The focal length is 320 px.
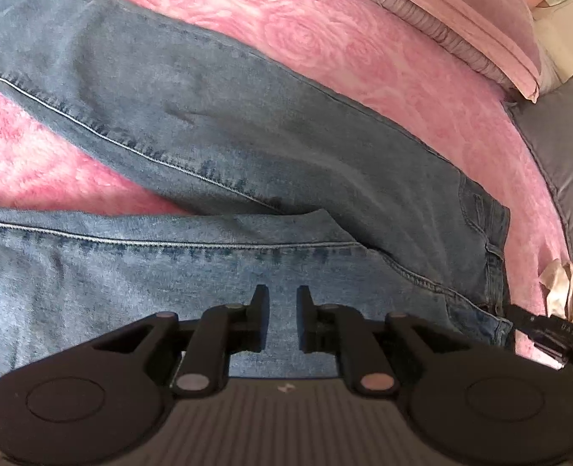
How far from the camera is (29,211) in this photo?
0.164 m

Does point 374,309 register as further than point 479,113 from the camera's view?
No

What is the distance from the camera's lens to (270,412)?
53 millimetres

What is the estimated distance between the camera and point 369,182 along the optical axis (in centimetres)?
30.9

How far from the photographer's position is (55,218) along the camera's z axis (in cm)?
17.2

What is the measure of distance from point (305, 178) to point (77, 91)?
0.220m

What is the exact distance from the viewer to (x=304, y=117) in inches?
12.13

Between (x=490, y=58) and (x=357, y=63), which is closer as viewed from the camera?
(x=357, y=63)

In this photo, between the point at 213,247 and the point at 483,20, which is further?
the point at 483,20

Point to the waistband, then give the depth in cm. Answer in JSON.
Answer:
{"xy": [490, 242], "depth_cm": 36.0}

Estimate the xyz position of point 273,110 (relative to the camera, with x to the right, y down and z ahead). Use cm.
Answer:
(-1.3, -12.0, 29.5)

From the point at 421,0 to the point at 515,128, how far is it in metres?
0.389

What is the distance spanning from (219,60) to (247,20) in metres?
0.097

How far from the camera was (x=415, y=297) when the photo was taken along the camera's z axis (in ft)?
0.825

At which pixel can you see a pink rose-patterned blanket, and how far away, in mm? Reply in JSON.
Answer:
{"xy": [334, 39], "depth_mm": 385}

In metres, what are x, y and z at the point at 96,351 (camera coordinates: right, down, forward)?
(-0.047, 0.030, 0.065)

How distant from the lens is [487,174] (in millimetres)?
442

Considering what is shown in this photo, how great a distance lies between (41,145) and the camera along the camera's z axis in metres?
0.187

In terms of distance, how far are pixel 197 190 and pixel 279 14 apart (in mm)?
302
